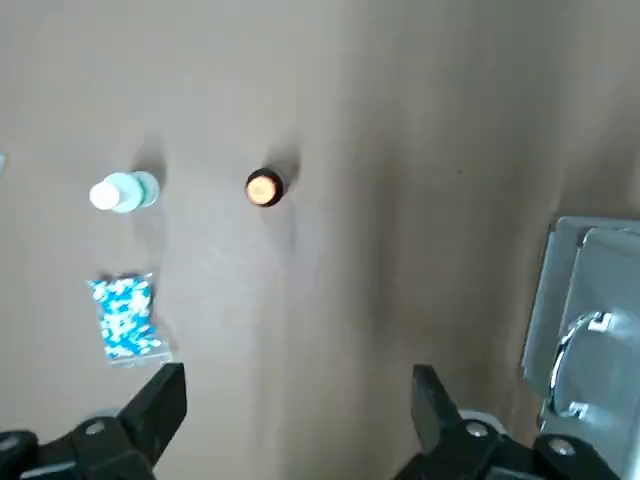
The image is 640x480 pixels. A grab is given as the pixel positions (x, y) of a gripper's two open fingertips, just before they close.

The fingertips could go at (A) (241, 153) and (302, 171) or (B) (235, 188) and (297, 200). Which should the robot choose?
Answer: B

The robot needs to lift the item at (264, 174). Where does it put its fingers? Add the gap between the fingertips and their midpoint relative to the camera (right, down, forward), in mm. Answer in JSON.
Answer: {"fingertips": [[253, 162], [279, 212]], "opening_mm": 64, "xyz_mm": [-64, -67, 451]}

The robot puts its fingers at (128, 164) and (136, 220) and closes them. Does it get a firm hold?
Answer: No

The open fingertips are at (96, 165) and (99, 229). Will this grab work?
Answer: No

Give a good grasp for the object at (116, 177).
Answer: [[116, 160], [121, 225]]

